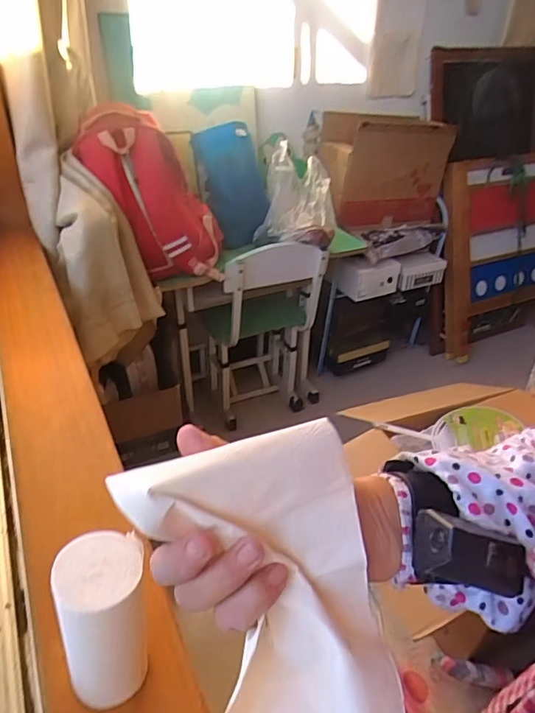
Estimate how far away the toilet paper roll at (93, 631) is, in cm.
37.8
